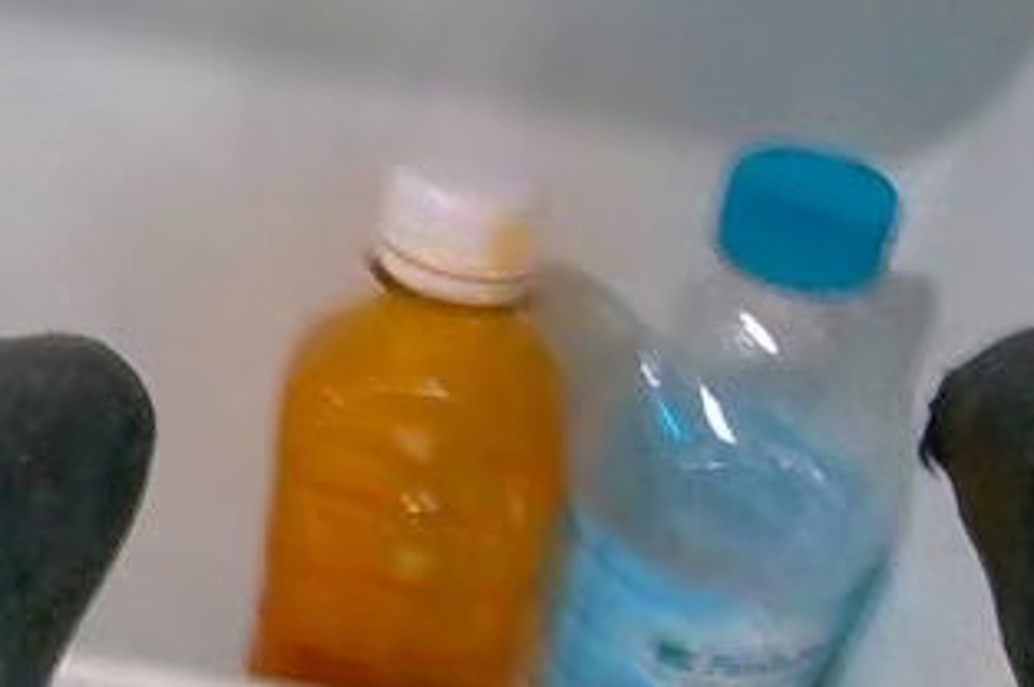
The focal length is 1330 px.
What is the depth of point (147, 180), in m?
0.267
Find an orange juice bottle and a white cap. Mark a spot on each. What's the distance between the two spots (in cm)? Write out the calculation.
Orange juice bottle: at (417, 440), depth ≈ 23.4 cm
White cap: at (457, 239), depth ≈ 22.7 cm
Offset across the image ≈ 3.6 cm
Depth offset = 23.4 - 22.7 = 0.7 cm
Straight-line distance = √(offset across the image² + depth offset²) = √(3.6² + 0.7²) = 3.7 cm
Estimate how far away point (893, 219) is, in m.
0.217
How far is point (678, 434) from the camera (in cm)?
23.9
